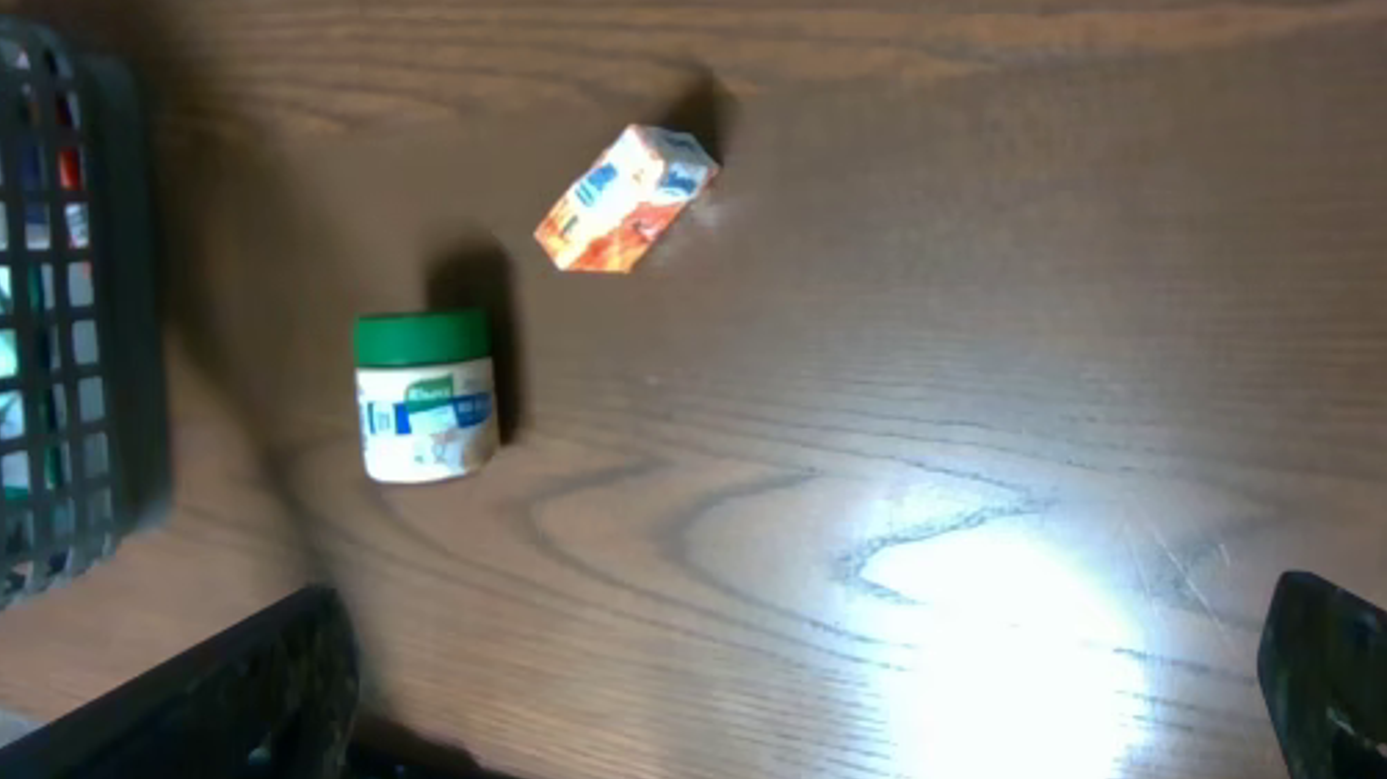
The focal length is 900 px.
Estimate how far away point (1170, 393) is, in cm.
36.1
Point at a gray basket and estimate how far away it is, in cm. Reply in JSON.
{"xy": [42, 415], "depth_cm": 53.1}
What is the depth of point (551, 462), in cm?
48.7
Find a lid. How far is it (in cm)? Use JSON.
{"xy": [399, 338], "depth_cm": 44.3}
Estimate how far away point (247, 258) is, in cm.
56.2
